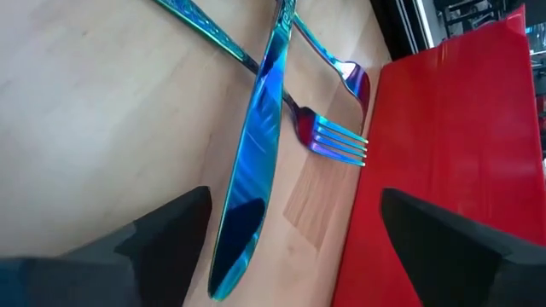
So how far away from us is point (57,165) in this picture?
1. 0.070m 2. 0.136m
1
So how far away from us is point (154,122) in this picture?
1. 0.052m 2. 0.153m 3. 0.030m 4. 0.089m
4
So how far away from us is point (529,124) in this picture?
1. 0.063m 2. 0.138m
2
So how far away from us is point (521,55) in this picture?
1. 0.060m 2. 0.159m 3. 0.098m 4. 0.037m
2
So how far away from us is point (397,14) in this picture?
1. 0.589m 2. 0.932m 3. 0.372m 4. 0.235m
4
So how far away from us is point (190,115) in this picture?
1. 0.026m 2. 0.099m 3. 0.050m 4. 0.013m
2
